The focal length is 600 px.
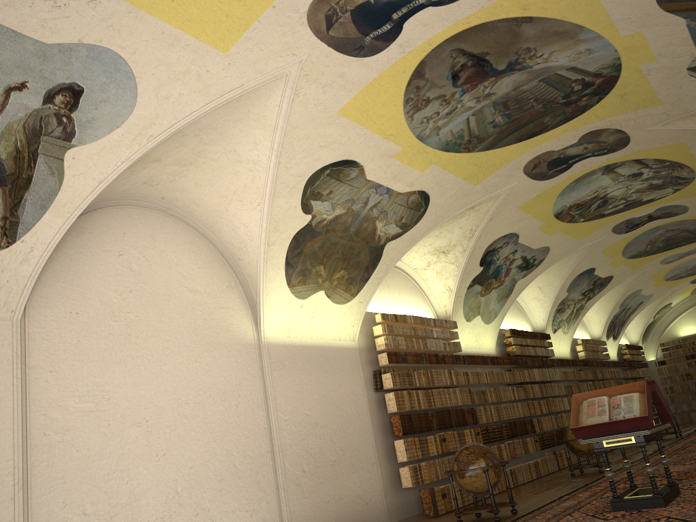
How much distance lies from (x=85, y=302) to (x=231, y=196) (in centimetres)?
321

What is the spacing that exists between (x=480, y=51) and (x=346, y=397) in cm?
775

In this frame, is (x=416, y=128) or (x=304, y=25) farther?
(x=416, y=128)

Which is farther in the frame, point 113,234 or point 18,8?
point 113,234

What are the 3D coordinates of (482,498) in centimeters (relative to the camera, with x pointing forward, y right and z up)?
(1167, 261, -437)

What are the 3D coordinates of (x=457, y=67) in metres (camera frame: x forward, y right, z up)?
(10.17, 1.84, 3.47)

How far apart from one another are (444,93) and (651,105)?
456 centimetres

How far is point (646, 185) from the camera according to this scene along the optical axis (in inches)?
680

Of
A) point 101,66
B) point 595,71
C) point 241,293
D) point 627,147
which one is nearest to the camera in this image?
point 101,66

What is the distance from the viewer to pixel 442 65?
1003cm

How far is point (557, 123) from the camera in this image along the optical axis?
1271 cm

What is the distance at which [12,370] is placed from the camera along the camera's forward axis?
8171 mm

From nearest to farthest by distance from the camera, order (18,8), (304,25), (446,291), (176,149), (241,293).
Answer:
(18,8) < (304,25) < (176,149) < (241,293) < (446,291)

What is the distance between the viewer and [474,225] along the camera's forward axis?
16.3 meters

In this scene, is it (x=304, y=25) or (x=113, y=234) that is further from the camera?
(x=113, y=234)

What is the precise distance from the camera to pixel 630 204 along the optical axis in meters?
18.7

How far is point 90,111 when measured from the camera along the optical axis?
8078mm

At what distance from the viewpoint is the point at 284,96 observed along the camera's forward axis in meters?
9.53

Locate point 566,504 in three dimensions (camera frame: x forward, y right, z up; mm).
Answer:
(11543, 4185, -4436)

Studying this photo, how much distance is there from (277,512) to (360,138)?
7.06 m

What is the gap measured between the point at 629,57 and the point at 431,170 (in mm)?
4357

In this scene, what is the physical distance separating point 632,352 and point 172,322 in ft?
99.4

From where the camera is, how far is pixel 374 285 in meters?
14.7
